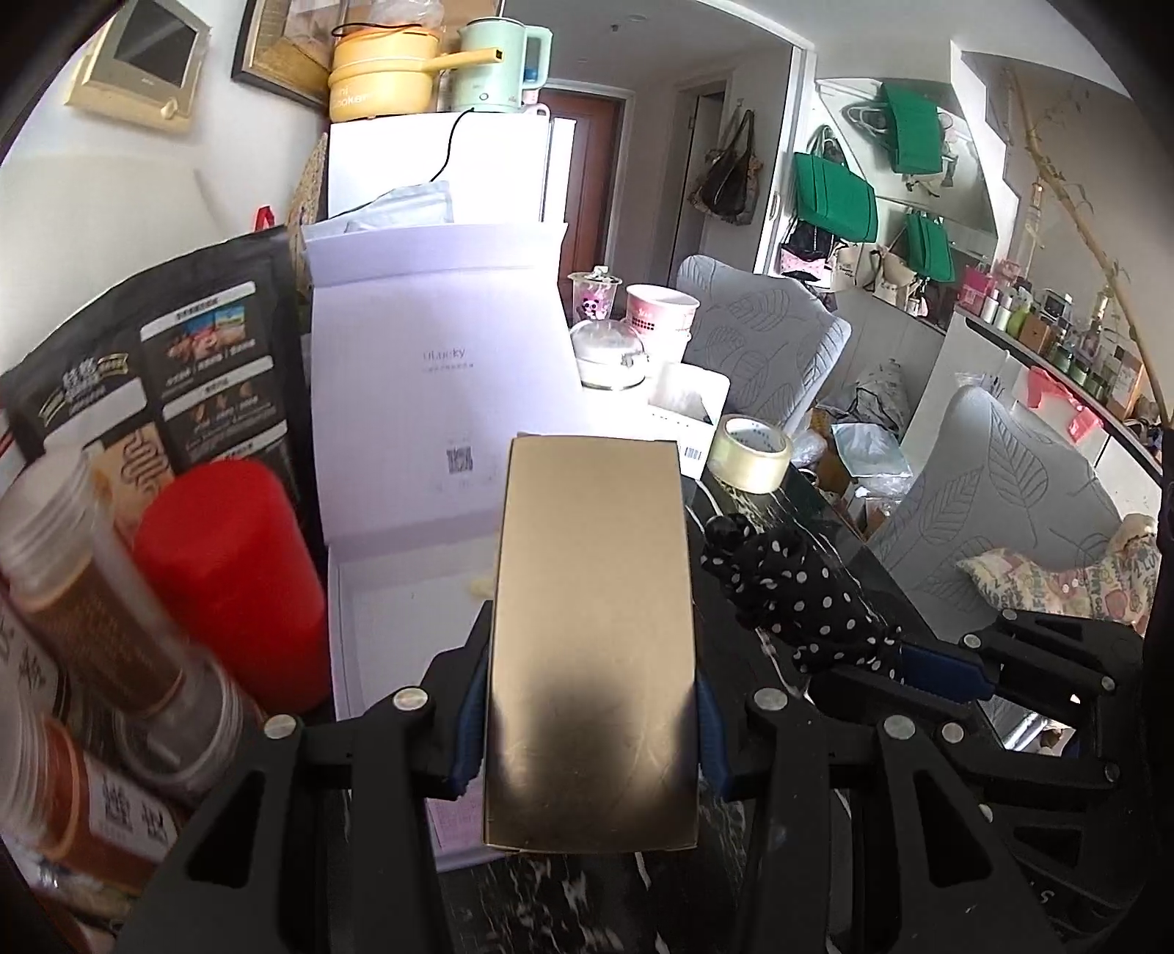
Should a planner that only sees the right half of the picture be able to grasp the black polka-dot scrunchie?
(a) yes (b) no
a
Facing the lens head-on, would the black polka-dot scrunchie be off to your right or left?
(a) left (b) right
a
